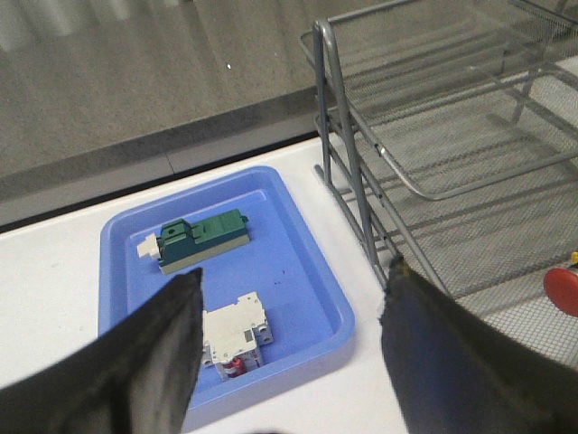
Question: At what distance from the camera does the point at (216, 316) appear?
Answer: Depth: 0.452 meters.

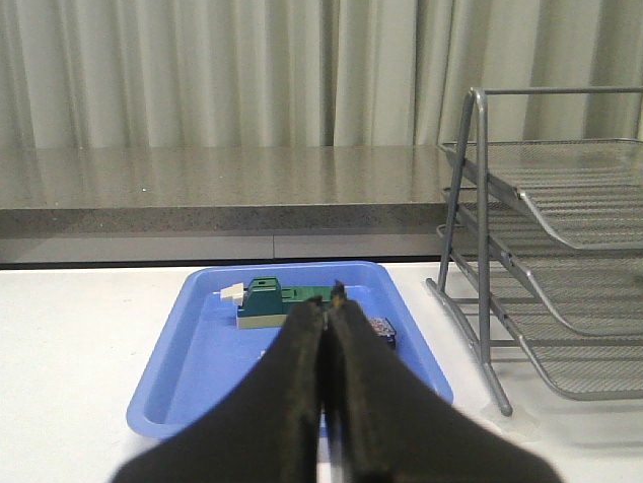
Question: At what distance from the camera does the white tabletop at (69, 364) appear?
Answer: Depth: 0.505 meters.

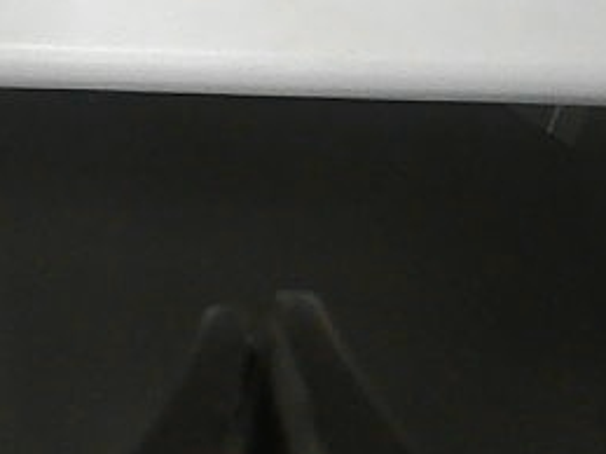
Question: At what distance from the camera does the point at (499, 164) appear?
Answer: Depth: 1.219 meters.

